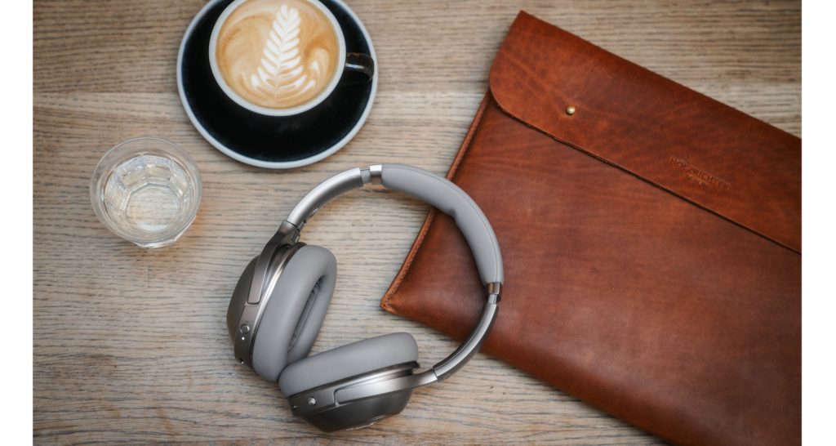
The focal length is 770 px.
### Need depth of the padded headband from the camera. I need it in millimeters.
566 millimeters, roughly.

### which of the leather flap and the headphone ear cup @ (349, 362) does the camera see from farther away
The leather flap is further away.

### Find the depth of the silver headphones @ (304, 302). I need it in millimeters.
Its depth is about 518 millimeters.

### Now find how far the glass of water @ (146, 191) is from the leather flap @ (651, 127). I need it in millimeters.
Just about 399 millimeters.

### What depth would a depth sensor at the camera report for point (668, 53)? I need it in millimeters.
Maybe 661 millimeters.

